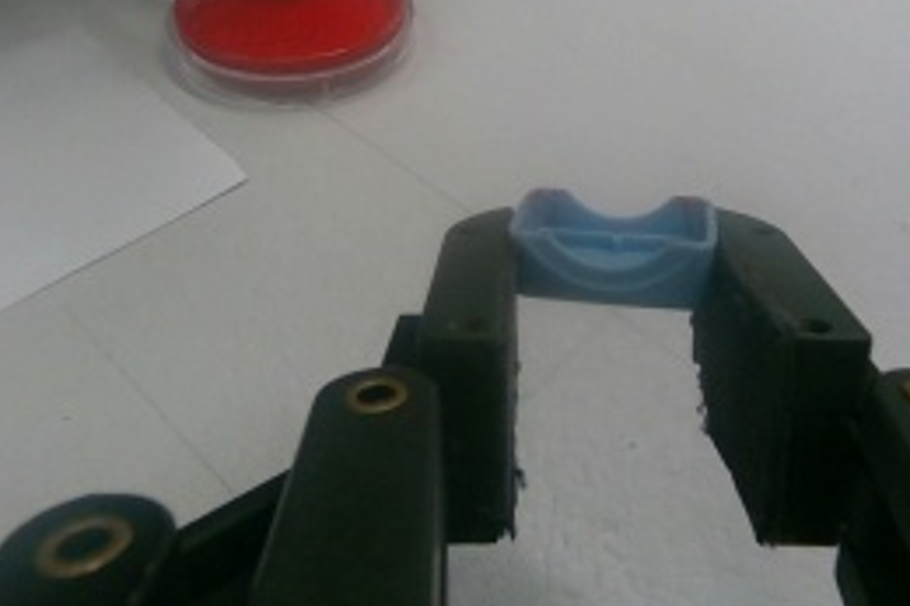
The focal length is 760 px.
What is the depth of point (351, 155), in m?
0.23
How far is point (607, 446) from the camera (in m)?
0.17
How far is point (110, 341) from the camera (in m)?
0.17
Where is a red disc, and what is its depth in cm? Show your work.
Pixel: (299, 19)
Edges: (181, 27), (404, 0)
Size in pixels = √((404 − 181)² + (27 − 0)²) = 225 px
Physical size ≈ 7.2 cm
Depth = focal length × physical size / size in pixels = 760 × 7.2 / 225 = 24.3 cm
